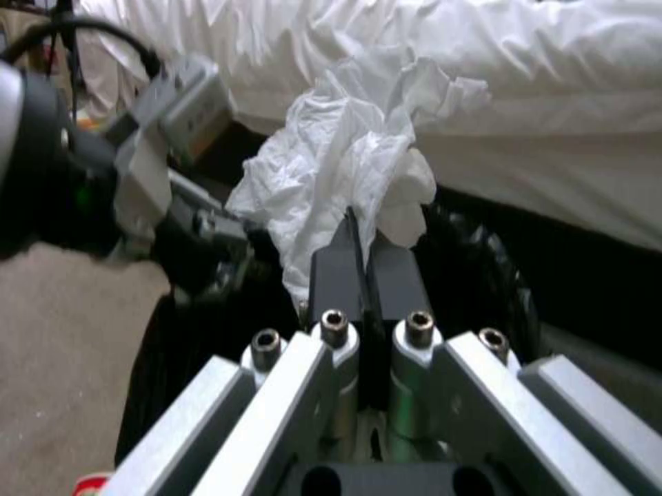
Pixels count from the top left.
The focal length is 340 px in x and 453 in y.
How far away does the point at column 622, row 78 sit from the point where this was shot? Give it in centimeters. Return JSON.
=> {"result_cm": 37.5}
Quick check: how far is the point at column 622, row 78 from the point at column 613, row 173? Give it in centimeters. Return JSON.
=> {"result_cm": 8.6}
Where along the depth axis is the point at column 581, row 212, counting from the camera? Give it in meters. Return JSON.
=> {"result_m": 0.456}
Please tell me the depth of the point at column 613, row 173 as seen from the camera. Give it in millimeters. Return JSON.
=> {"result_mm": 413}
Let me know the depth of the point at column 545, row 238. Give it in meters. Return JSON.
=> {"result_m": 0.500}
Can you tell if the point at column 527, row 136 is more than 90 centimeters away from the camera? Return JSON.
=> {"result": false}
